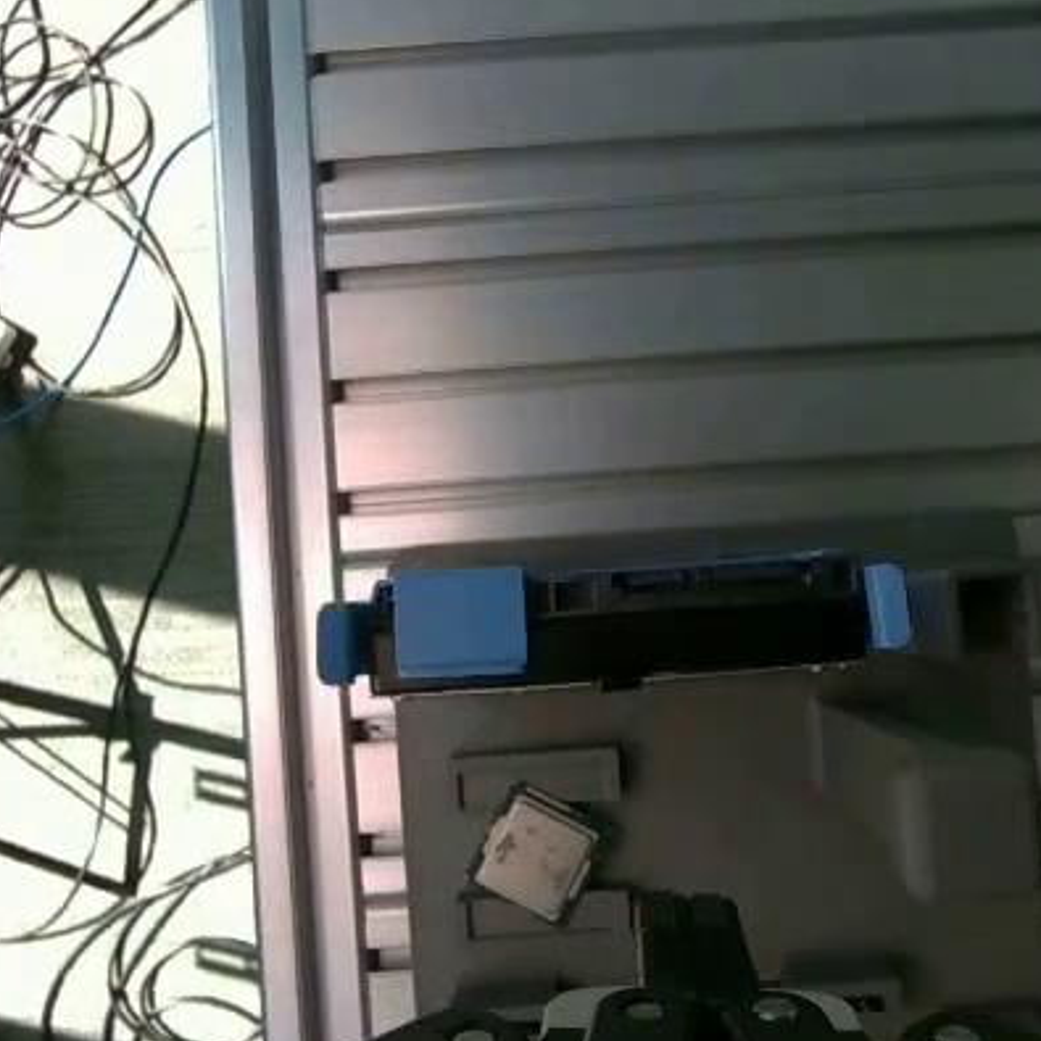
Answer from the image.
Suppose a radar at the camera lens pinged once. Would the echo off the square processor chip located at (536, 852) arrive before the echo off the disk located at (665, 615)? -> no
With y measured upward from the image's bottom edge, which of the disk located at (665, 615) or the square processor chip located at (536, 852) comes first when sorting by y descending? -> the disk
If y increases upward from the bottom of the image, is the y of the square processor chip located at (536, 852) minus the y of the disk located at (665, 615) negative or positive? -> negative
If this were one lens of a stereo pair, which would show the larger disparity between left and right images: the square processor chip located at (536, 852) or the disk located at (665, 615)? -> the disk
